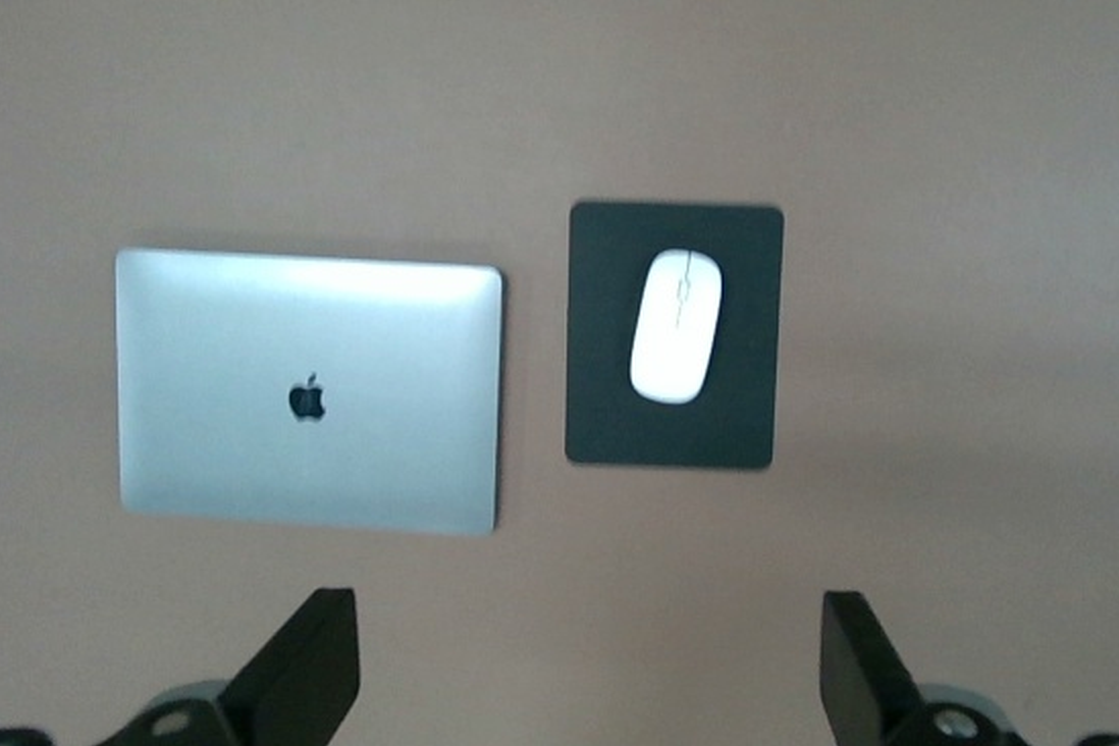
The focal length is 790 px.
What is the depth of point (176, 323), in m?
0.615
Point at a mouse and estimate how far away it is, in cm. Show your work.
Position in the image: (677, 327)
Edges: (660, 402), (691, 251)
Apparent size = √((691 − 660)² + (402 − 251)²) = 154 px
Real size ≈ 11.8 cm
Distance from the camera = focal length × real size / apparent size = 790 × 11.8 / 154 = 60.5 cm
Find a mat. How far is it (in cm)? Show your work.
Position in the image: (604, 424)
Edges: (669, 466), (677, 205)
Apparent size = √((677 − 669)² + (466 − 205)²) = 261 px
Real size ≈ 20.5 cm
Distance from the camera = focal length × real size / apparent size = 790 × 20.5 / 261 = 62.0 cm
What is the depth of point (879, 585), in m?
0.638
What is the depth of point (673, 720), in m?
0.653
